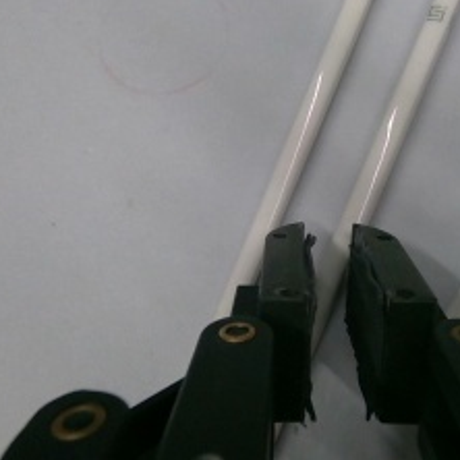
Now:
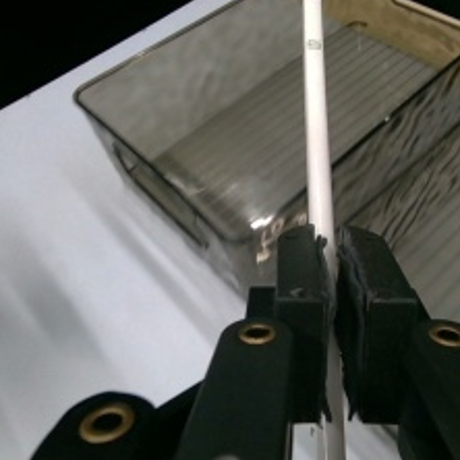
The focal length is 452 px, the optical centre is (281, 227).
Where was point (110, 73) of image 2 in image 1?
out of view
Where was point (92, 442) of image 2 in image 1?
on the gripper
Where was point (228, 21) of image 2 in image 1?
out of view
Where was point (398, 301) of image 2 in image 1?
on the gripper
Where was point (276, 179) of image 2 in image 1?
out of view
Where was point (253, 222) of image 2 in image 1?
out of view
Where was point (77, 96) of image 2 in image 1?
out of view
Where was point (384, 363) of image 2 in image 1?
on the gripper
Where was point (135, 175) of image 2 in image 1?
out of view
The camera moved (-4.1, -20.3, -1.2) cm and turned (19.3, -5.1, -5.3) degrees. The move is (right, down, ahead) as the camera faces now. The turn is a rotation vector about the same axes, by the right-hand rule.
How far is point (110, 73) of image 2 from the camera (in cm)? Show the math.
Match in image 1: out of view, so can't triangulate
Depth by eye ~ 27.5 cm
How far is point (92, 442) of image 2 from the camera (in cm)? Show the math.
Match in image 1: it moves with the camera, so can't triangulate
Depth by eye ~ 5.2 cm
